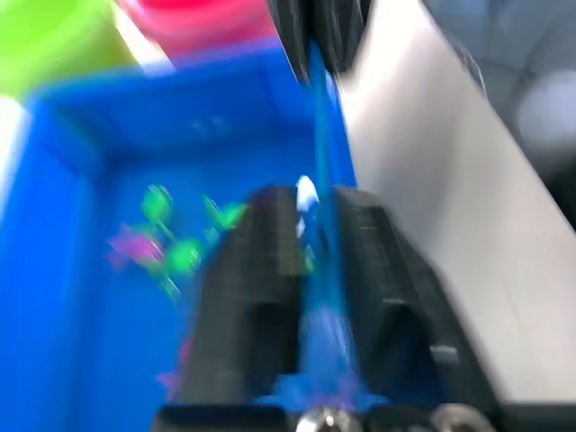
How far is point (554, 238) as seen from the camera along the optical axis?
22.7 cm

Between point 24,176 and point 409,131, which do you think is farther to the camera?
point 409,131

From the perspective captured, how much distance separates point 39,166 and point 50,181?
0.01 m

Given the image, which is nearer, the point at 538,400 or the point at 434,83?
the point at 538,400

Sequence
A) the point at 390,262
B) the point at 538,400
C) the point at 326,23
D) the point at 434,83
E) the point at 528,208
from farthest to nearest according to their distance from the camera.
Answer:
the point at 434,83 > the point at 528,208 > the point at 538,400 > the point at 326,23 > the point at 390,262

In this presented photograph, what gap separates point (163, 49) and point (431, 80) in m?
0.23

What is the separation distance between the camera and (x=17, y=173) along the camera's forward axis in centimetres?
20.9

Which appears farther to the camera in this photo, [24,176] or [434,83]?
[434,83]

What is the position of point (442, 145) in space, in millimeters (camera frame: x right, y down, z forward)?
(124, -55, 280)

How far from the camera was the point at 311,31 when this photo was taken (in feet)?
0.31

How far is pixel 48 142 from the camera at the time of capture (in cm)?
23.5

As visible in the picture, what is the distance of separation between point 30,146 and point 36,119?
0.02 meters

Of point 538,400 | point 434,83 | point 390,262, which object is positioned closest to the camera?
point 390,262

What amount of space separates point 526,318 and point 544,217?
0.241 ft

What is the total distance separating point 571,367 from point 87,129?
1.125ft

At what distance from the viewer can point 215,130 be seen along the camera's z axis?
262 millimetres

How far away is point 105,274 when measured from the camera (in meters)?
0.24

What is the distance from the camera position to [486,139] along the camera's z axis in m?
0.28

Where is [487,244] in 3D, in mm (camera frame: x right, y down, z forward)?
(134, 20, 234)

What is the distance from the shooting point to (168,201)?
0.832 feet

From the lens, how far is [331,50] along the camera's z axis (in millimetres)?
90

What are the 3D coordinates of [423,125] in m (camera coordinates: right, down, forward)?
(0.114, -0.074, 0.293)

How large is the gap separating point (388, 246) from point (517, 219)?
0.22 meters
